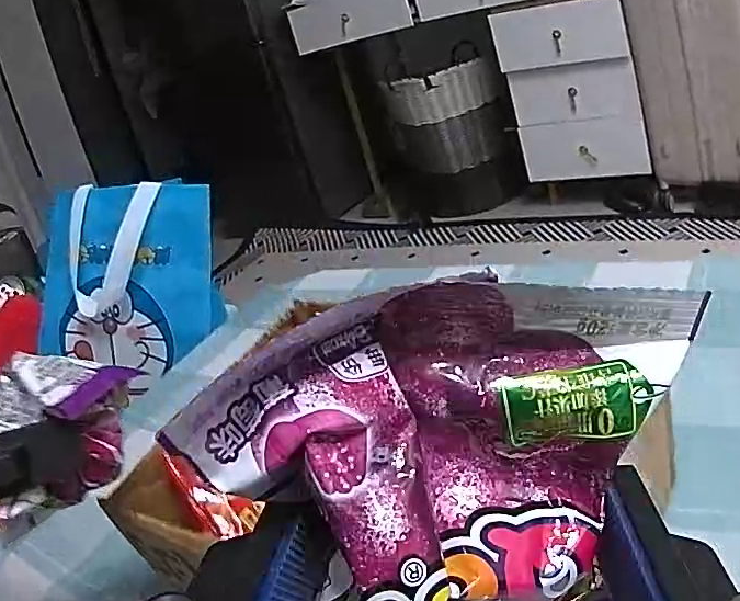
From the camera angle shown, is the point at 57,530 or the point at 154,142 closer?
the point at 57,530

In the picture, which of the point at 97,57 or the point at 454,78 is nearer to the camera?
the point at 454,78

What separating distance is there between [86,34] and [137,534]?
2.987m

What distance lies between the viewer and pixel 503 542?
99 millimetres

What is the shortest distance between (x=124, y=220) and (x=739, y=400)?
62.5 cm

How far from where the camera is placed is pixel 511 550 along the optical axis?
0.323 feet

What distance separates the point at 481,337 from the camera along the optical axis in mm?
108

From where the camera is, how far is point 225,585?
0.084 m

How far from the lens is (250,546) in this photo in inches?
3.67

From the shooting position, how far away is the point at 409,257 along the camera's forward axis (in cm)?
206.7

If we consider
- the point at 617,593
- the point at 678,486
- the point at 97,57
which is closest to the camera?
the point at 617,593

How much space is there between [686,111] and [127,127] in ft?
7.582

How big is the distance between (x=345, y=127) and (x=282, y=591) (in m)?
2.403

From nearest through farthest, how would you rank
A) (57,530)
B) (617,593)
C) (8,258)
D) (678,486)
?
(617,593), (678,486), (57,530), (8,258)

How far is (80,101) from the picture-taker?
2.908 metres

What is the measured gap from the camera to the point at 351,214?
248.3 cm

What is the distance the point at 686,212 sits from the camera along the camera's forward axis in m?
1.748

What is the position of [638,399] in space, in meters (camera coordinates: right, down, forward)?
(0.042, 0.016, 0.099)

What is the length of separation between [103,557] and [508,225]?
176.5 cm

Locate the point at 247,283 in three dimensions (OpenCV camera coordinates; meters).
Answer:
(-0.423, -0.059, 2.296)

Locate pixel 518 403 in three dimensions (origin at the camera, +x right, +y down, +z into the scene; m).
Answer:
(0.023, 0.016, 0.101)

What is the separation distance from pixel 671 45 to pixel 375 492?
174.7 cm

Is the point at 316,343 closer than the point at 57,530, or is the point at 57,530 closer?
the point at 316,343
